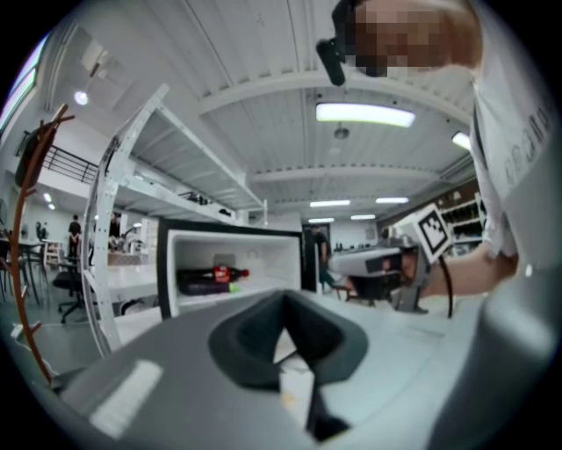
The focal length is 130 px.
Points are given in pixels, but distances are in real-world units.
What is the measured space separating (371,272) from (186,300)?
37.0cm

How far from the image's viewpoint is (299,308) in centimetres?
8.8

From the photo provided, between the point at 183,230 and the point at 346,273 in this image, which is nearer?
the point at 346,273

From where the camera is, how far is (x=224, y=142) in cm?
177.4

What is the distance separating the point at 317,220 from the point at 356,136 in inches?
147.97

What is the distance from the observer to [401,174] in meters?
2.415

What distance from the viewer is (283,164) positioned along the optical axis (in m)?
2.655

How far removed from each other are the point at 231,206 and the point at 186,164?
123.0 centimetres

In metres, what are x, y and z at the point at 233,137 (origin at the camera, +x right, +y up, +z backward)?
(-0.779, 1.386, -1.825)

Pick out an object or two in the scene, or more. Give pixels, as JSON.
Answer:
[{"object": "fridge", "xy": [234, 264]}]

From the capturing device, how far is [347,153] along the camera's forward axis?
2.233 meters

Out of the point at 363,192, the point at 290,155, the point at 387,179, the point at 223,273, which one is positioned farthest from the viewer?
the point at 363,192

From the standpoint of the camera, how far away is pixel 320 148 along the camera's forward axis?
2.142 meters

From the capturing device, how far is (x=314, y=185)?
11.580ft

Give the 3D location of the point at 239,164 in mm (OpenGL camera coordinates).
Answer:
(-783, 1093, -2251)

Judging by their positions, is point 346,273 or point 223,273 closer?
point 346,273

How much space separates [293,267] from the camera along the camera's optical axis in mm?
451

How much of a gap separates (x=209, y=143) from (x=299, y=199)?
11.158ft
